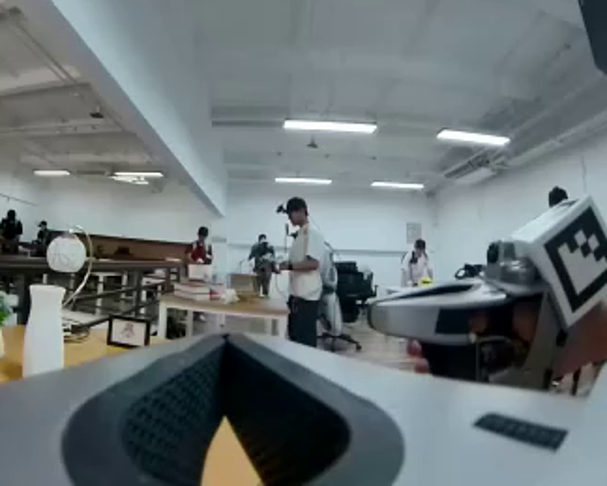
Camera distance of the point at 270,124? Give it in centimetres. 405.4 cm.
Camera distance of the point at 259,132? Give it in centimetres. 441.4 cm.
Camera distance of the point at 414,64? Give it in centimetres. 315.0 cm.
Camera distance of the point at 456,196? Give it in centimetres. 643.8 cm.
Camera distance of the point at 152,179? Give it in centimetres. 504.1 cm.
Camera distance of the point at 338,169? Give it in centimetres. 599.0 cm.
